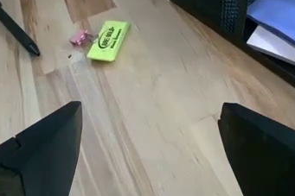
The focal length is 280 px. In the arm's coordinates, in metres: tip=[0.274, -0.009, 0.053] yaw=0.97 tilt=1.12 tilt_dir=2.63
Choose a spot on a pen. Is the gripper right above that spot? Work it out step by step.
Pen: at (8, 22)
Spot straight below the gripper: (167, 178)
Gap right in the image: about -0.139 m
Gap up in the image: about 0.155 m
Image right, in the arm's axes = (cos(yaw), sin(yaw)) = (cos(0.97), sin(0.97)) = (0.565, 0.825)
Image up, in the arm's axes = (-sin(yaw), cos(yaw)) = (-0.825, 0.565)
Move = gap right * image right + gap up * image up = -0.139 * (0.565, 0.825) + 0.155 * (-0.825, 0.565) = (-0.206, -0.027) m
New position = tip + move = (0.274, -0.009) + (-0.206, -0.027) = (0.068, -0.036) m
Distance to move = sqrt((-0.206)^2 + (-0.027)^2) = 0.208 m
Lined up (within 0.02 m)? 0.208 >= 0.02, so no
